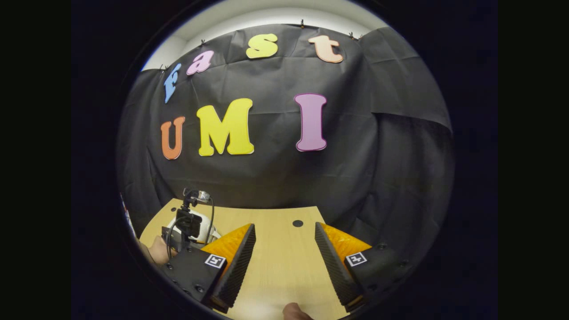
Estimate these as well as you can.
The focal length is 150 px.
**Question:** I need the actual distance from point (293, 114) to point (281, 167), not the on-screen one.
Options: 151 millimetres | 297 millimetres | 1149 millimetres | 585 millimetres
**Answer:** 297 millimetres

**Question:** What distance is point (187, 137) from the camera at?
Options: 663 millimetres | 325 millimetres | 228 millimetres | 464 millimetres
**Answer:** 663 millimetres

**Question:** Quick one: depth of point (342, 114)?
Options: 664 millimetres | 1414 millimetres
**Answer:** 664 millimetres

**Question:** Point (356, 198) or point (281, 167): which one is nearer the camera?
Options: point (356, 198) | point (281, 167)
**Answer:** point (281, 167)

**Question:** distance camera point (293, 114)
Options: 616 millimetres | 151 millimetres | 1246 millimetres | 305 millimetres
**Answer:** 616 millimetres

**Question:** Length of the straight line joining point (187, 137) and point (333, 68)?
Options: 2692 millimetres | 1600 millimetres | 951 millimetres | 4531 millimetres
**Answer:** 951 millimetres

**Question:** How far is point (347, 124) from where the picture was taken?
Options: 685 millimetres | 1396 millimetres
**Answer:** 685 millimetres

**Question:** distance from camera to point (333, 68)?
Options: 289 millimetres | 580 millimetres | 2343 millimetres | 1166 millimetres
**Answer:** 580 millimetres

